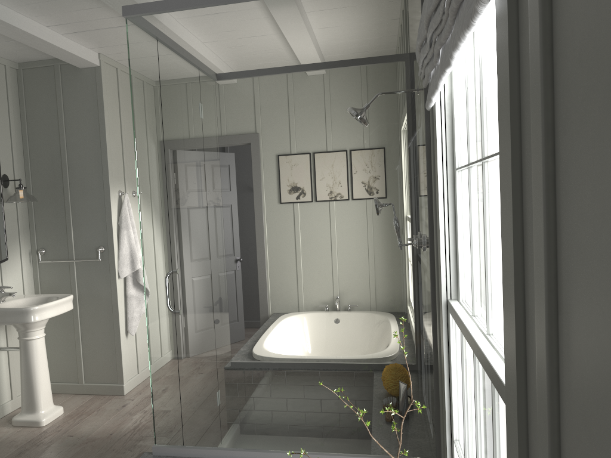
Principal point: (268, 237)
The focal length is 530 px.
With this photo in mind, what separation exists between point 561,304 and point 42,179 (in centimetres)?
442

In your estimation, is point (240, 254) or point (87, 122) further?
point (87, 122)

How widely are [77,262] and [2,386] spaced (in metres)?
1.09

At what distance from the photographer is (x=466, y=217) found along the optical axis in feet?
5.07

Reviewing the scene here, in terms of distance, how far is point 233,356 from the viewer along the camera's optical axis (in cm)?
219

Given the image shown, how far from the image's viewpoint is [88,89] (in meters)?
4.25

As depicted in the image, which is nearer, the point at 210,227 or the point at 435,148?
the point at 435,148

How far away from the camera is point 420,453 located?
206 centimetres

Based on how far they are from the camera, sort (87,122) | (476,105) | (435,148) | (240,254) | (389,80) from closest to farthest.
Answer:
1. (476,105)
2. (435,148)
3. (389,80)
4. (240,254)
5. (87,122)

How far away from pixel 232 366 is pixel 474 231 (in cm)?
119

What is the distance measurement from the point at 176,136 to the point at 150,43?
1.30 feet

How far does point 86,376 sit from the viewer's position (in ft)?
14.6

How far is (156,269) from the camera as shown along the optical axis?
2.23m

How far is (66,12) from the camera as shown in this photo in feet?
10.9

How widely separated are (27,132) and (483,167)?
13.4ft

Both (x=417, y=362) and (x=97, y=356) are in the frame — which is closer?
(x=417, y=362)

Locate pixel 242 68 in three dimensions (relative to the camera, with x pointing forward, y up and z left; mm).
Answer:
(2094, 671, 103)

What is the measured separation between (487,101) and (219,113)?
118 cm

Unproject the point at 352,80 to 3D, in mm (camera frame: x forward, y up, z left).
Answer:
(2009, 599, -320)

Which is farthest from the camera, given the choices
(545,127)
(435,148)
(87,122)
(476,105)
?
(87,122)

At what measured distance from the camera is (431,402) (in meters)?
2.04

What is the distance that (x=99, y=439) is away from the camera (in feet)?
11.6

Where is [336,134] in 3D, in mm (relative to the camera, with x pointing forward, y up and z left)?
(2037, 397, -262)
